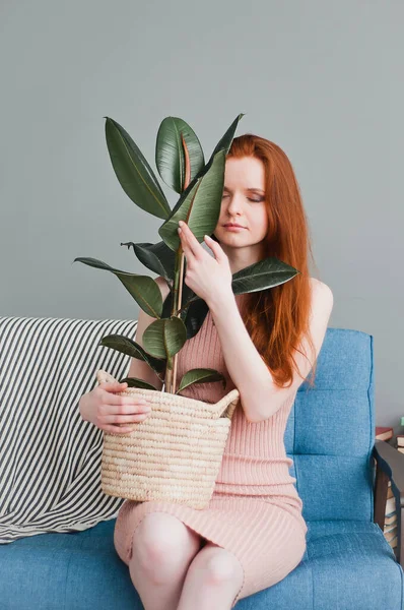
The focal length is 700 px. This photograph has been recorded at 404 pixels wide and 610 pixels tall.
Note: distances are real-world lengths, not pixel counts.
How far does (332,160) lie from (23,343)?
3.93 ft

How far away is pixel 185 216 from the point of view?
135 cm

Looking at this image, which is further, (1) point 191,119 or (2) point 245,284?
(1) point 191,119

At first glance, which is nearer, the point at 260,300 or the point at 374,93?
the point at 260,300

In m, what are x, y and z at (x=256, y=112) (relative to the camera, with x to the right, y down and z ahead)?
(0.19, -0.67, 2.44)

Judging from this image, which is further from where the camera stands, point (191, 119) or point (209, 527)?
point (191, 119)

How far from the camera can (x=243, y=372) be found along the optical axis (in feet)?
4.65

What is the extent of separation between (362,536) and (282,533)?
384 millimetres

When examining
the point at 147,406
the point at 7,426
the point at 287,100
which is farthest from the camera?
the point at 287,100

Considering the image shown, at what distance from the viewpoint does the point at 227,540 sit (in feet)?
4.30

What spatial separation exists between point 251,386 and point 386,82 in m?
1.41

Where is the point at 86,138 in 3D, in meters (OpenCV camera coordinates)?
(-0.42, -0.60, 2.53)

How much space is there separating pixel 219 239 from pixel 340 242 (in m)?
0.86

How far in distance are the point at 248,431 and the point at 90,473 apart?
612mm

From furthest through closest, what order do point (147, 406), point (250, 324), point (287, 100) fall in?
point (287, 100)
point (250, 324)
point (147, 406)

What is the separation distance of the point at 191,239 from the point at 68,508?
95 cm

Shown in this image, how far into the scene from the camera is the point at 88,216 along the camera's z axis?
8.29 feet

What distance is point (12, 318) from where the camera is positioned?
219 centimetres

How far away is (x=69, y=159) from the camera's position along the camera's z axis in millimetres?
2537

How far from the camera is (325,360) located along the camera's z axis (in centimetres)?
197

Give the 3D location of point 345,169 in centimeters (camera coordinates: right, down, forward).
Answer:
(49, -46, 239)

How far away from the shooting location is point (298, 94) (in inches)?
94.9

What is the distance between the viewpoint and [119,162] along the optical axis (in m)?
1.39
